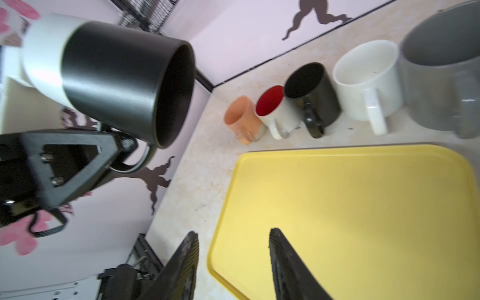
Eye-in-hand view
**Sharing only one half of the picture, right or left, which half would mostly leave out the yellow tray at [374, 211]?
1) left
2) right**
1) left

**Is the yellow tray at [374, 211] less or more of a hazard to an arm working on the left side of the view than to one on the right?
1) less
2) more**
1) less

